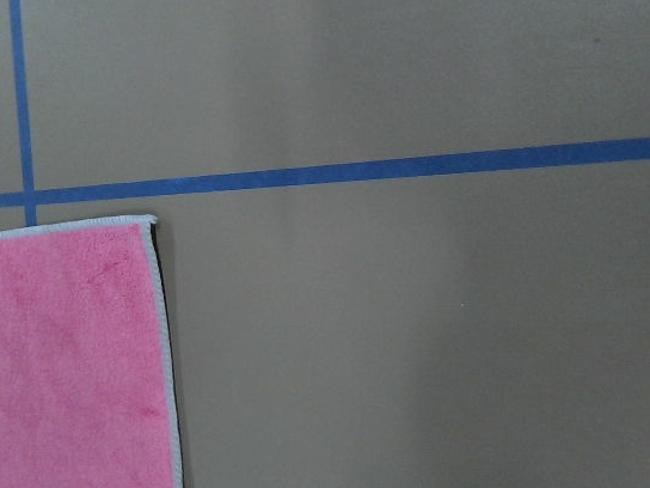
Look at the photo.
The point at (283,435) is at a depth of 13.0 inches.
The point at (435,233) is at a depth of 11.5 inches.
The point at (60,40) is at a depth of 14.5 inches.
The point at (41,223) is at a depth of 15.1 inches.
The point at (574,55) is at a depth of 10.4 inches.
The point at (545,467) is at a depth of 11.0 inches.
